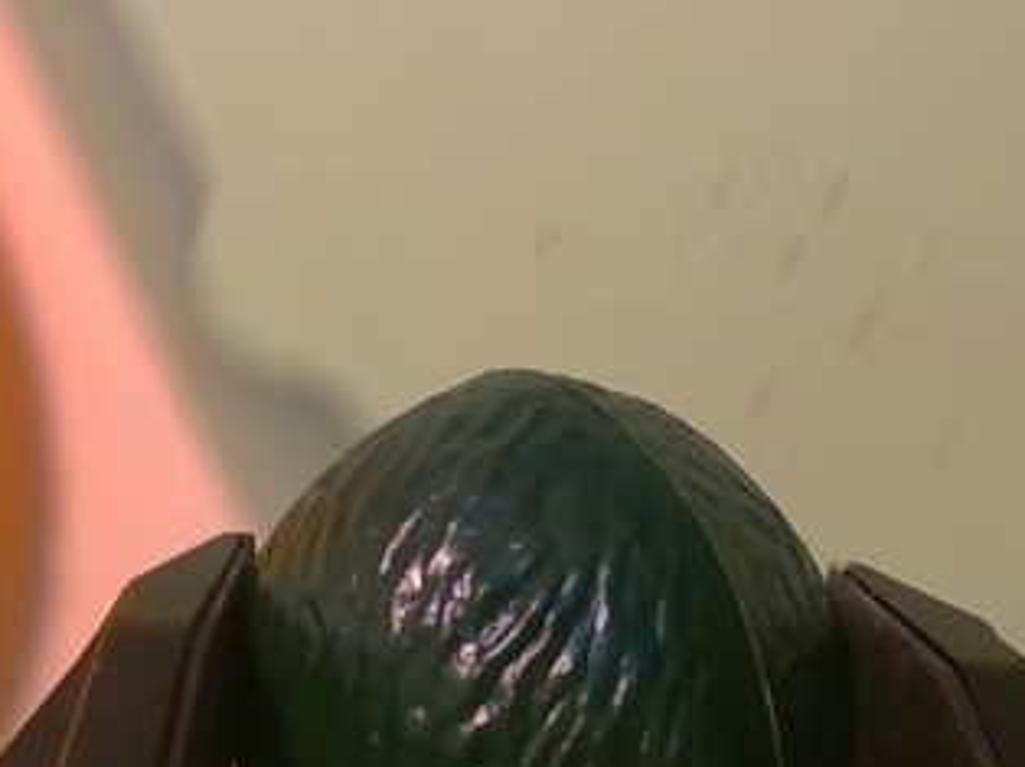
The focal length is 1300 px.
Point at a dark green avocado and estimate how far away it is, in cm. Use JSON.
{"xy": [550, 749], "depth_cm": 9.6}
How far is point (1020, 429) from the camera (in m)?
0.173
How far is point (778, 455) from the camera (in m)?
0.185
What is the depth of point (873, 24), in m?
0.174
